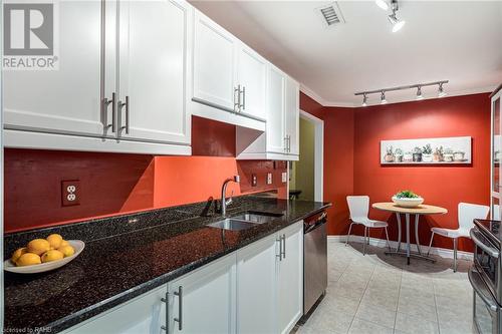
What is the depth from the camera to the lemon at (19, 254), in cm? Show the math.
Edges: (26, 247), (11, 262)
True size across the view ≈ 7.6 cm
Size in pixels = √((26 − 11)² + (262 − 247)²) = 21 px
Focal length ≈ 270 px
Depth = focal length × true size ÷ size in pixels = 270 × 7.6 ÷ 21 = 97.7 cm
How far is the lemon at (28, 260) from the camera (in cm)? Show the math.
Edges: (16, 262), (41, 259)
True size across the view ≈ 8.9 cm
Size in pixels = √((41 − 16)² + (262 − 259)²) = 25 px
Depth = focal length × true size ÷ size in pixels = 270 × 8.9 ÷ 25 = 96.1 cm
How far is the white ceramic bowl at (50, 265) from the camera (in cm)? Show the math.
Edges: (4, 270), (85, 243)
True size across the view ≈ 30.0 cm
Size in pixels = √((85 − 4)² + (270 − 243)²) = 85 px
Depth = focal length × true size ÷ size in pixels = 270 × 30.0 ÷ 85 = 95.3 cm
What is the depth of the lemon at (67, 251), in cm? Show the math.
Edges: (63, 255), (73, 247)
True size across the view ≈ 5.0 cm
Size in pixels = √((73 − 63)² + (255 − 247)²) = 13 px
Depth = focal length × true size ÷ size in pixels = 270 × 5.0 ÷ 13 = 103.8 cm
